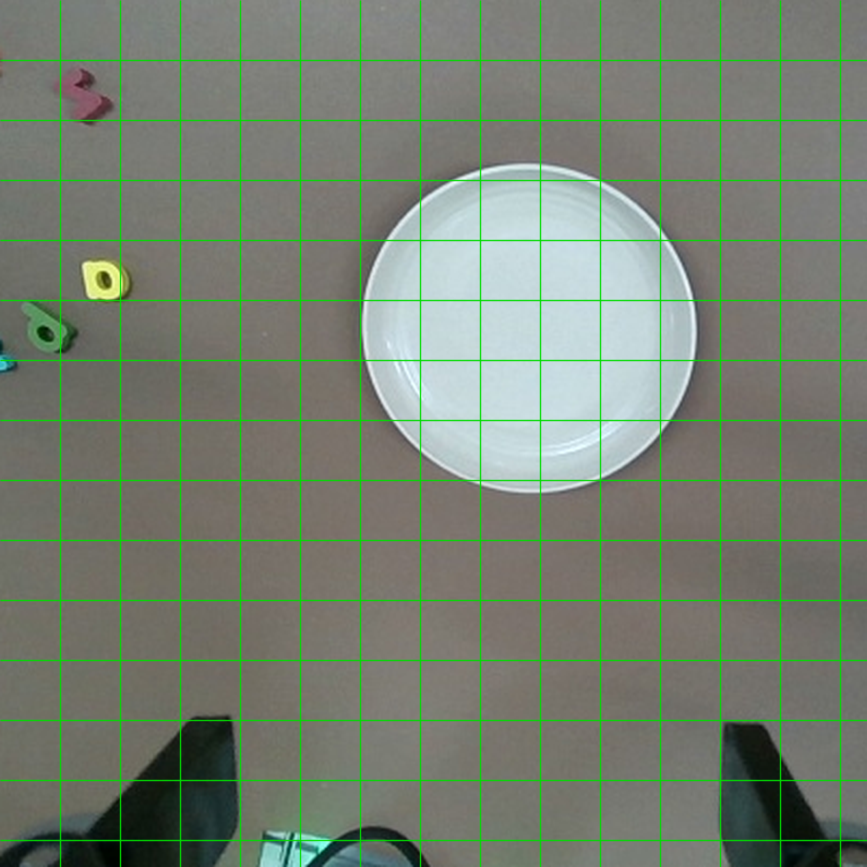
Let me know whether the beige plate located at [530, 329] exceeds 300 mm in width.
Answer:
No.
